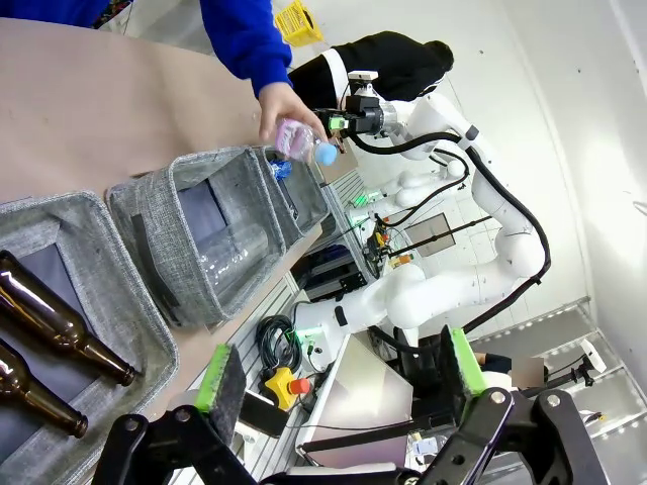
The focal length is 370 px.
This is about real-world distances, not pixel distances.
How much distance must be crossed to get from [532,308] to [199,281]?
418.8cm

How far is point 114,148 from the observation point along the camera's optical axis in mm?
472

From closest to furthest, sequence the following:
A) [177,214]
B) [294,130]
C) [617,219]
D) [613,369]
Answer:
[177,214] < [294,130] < [617,219] < [613,369]

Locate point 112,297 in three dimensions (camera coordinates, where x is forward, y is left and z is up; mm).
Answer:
(380, 250, -59)

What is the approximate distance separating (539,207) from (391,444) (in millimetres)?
3170

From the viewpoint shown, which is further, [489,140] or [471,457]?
[489,140]

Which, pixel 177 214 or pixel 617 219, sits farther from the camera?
pixel 617 219

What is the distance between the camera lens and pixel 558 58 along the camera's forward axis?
7.083 ft

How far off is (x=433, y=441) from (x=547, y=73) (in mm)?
3011

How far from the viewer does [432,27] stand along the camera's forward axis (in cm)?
296.4

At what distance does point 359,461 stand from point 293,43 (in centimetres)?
216.4

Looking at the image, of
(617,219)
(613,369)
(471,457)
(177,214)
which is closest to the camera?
(471,457)

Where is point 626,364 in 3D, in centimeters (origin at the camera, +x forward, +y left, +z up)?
(250.5, -289.0, -111.3)

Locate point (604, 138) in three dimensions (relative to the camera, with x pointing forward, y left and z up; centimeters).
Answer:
(204.7, -206.2, 80.4)

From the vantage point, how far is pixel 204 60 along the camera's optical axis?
82.4cm

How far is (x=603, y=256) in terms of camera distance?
2.797 meters

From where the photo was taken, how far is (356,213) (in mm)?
2141

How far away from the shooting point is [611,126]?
1868mm

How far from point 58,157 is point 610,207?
3361 mm

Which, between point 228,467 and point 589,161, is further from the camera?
point 589,161

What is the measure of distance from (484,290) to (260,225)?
57.4 cm

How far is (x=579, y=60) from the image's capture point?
6.111 ft

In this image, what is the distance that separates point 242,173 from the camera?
2.207 feet
